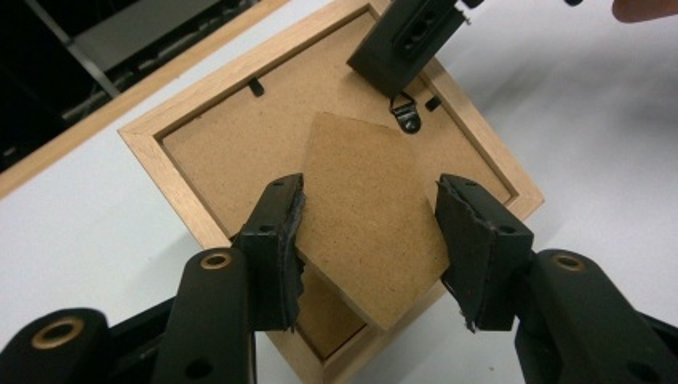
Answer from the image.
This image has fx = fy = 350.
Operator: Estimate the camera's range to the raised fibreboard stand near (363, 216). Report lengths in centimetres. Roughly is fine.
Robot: 9 cm
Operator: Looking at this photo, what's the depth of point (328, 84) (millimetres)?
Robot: 131 mm
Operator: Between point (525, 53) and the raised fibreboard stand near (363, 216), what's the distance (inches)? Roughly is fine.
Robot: 8 in
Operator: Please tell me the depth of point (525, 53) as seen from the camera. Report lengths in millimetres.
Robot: 229 mm
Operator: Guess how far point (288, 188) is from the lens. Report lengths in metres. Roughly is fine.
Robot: 0.09 m
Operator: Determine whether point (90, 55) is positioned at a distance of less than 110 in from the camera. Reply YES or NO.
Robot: YES
